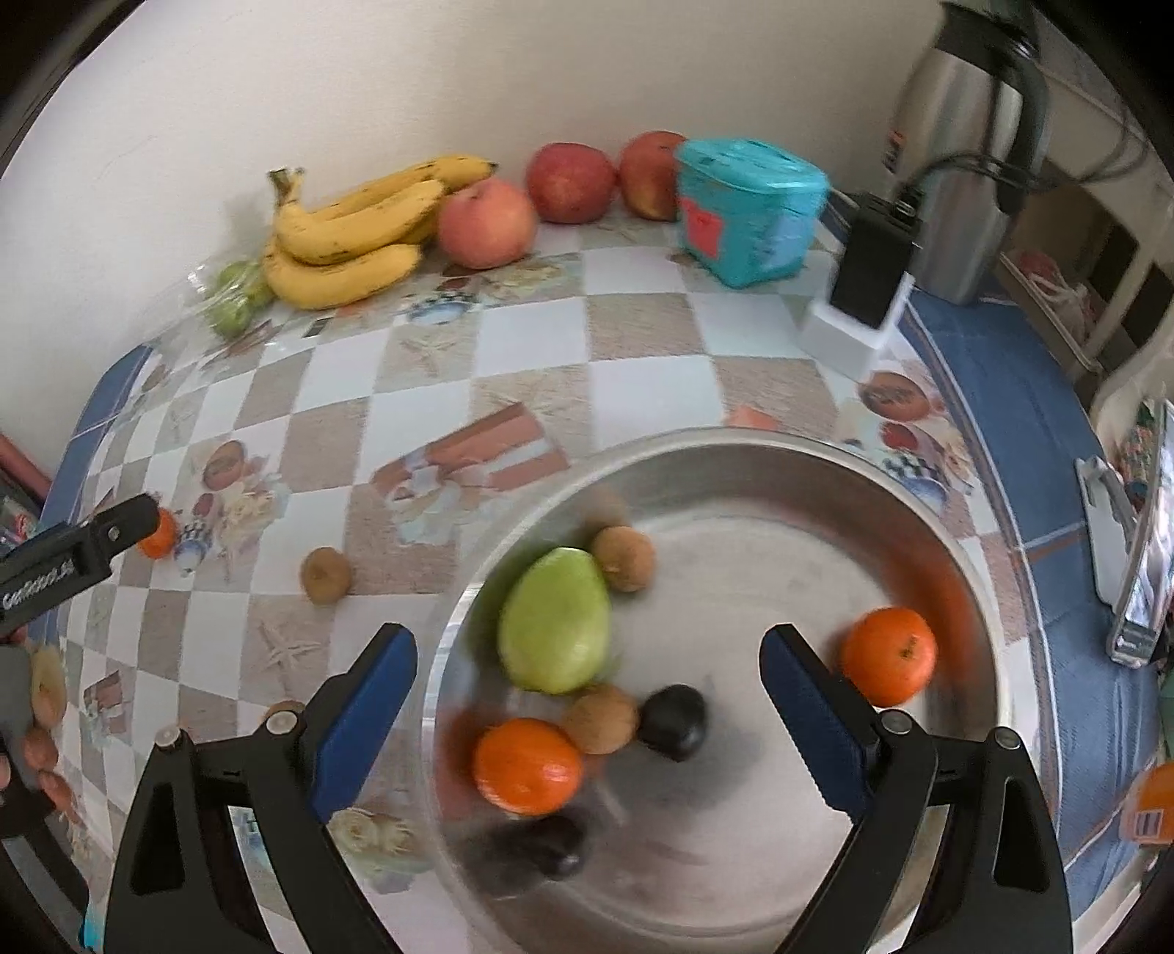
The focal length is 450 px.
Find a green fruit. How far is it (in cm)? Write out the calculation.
Location: (556, 614)
Edge pixels: (552, 694), (555, 549)
Apparent size = sqrt((555 - 552)^2 + (694 - 549)^2) = 145 px
Physical size ≈ 5.3 cm
Distance from the camera = focal length * physical size / apparent size = 450 * 5.3 / 145 = 16.4 cm
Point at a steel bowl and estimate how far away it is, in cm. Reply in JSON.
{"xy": [706, 853], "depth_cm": 13.3}
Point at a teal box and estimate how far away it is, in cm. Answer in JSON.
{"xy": [752, 200], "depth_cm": 20.2}
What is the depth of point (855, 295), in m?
0.193
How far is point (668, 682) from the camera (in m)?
0.167
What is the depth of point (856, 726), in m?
0.067
